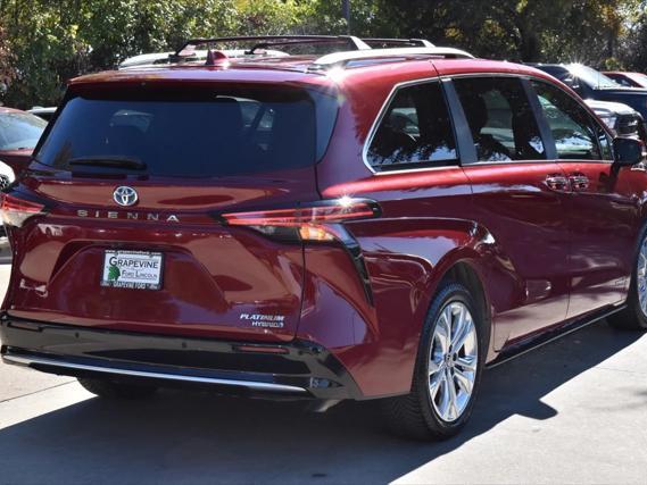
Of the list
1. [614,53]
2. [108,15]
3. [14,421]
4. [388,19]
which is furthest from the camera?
[614,53]

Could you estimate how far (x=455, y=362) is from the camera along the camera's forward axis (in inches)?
221

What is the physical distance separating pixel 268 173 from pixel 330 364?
830 mm

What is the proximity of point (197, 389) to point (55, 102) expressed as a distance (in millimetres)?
18506

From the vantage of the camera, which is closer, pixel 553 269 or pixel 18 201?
pixel 18 201

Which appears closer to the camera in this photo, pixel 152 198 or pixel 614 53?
pixel 152 198

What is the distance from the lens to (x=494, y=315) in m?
5.86

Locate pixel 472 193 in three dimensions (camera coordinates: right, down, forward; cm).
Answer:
(72, -24, 568)

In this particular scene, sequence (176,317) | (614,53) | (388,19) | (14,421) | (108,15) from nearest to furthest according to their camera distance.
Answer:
(176,317), (14,421), (108,15), (388,19), (614,53)

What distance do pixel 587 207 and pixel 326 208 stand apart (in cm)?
259

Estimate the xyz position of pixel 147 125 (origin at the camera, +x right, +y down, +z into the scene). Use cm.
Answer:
(-78, -52, 517)

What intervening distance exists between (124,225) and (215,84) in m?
0.74

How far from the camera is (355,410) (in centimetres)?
606

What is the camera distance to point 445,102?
5768 mm

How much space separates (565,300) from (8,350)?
122 inches

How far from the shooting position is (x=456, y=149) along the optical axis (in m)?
5.75

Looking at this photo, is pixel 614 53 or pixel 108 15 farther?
pixel 614 53

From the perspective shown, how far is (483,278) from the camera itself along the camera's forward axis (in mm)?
5724

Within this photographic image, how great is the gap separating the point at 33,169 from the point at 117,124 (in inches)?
18.9

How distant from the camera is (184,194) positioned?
4897 millimetres

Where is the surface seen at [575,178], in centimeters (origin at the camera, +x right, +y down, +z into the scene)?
(146, -37, 678)

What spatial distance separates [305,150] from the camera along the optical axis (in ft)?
16.1

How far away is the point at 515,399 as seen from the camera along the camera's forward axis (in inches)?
249
